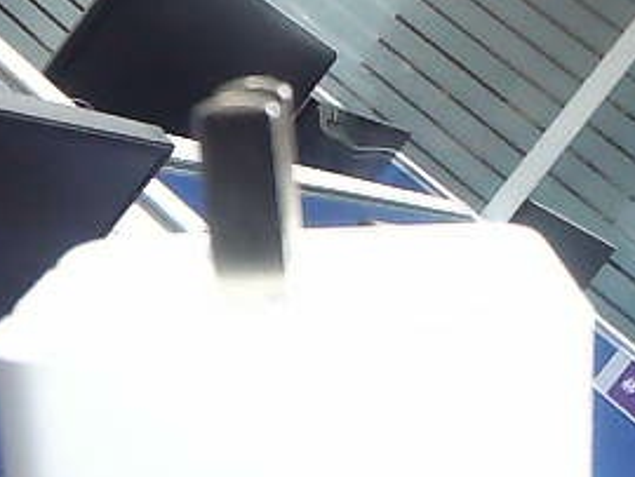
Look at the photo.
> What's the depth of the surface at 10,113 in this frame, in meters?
Maybe 0.45 m.
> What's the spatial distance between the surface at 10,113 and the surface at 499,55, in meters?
That's roughly 1.44 m.
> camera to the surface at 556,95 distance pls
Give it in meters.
Depth: 1.76 m.
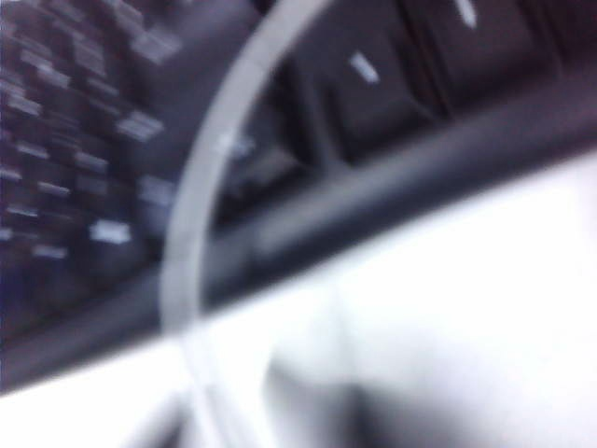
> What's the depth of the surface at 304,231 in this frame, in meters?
Maybe 0.09 m.
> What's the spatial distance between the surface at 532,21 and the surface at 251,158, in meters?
That's roughly 0.05 m.
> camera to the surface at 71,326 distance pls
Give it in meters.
Depth: 0.11 m.
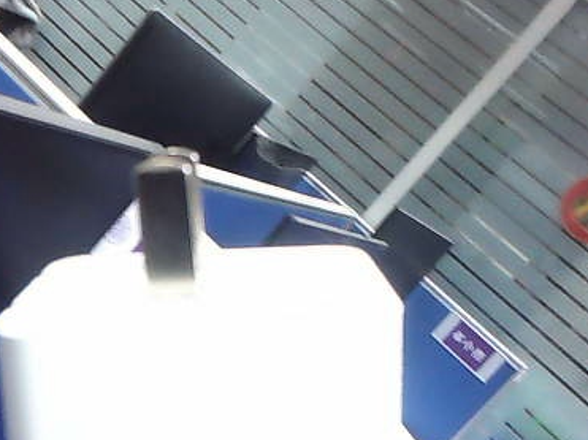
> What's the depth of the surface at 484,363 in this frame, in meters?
Maybe 1.59 m.
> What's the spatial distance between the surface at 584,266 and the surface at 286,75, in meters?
That's roughly 0.88 m.
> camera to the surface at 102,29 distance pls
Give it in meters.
Depth: 2.09 m.
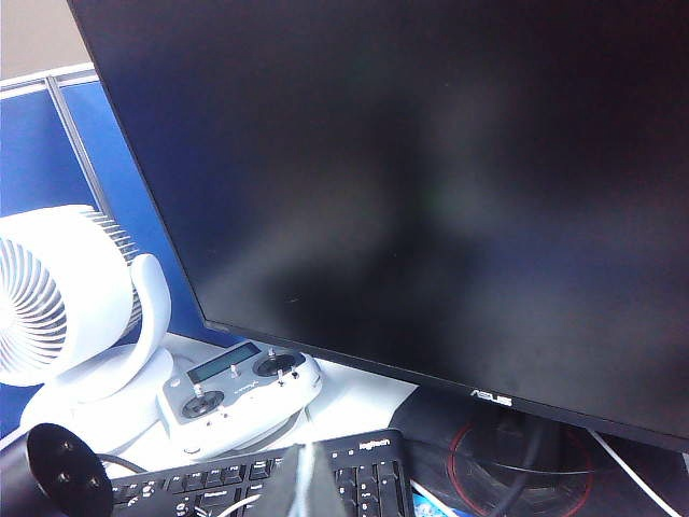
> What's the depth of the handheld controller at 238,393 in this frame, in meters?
Maybe 0.54 m.
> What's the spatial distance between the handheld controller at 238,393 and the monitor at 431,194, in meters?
That's roughly 0.36 m.
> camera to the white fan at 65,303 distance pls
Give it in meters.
Depth: 0.54 m.
